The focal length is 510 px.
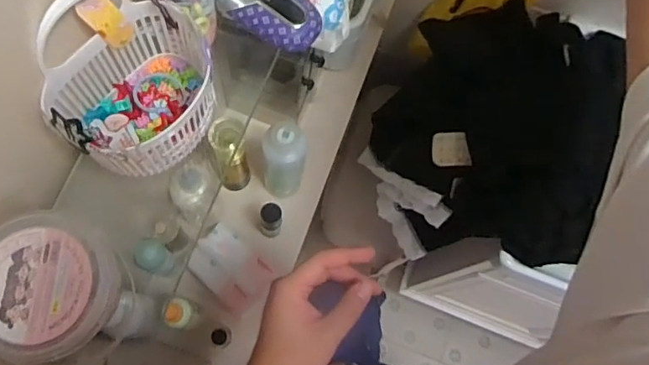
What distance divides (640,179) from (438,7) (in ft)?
2.640

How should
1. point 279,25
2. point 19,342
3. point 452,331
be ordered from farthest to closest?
1. point 452,331
2. point 279,25
3. point 19,342

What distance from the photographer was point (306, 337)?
436mm

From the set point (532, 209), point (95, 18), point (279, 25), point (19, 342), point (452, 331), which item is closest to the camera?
point (19, 342)

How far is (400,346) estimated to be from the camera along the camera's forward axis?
153.8 centimetres

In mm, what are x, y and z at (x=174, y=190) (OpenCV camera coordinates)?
(-212, 11, 706)

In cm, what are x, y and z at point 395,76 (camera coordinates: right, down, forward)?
(16.3, -24.9, 123.6)

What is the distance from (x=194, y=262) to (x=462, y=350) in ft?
3.544

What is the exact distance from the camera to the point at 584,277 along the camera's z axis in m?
0.339

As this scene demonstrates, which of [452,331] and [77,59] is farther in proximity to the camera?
[452,331]

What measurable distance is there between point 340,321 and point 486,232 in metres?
0.481

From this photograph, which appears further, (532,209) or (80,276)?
(532,209)

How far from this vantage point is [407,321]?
1.560 meters

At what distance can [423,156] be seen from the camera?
84.1 cm

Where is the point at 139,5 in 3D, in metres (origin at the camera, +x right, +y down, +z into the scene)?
(-0.136, -0.130, 0.366)

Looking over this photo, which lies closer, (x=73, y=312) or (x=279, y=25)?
(x=73, y=312)

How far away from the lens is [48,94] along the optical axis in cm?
34.5

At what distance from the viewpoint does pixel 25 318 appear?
1.008ft

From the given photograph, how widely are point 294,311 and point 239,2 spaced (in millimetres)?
270

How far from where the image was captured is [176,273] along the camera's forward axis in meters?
0.753

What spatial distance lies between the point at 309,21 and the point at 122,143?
0.200 metres

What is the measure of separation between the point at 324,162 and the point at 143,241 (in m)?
0.340

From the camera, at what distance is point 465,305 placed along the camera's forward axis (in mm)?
1296
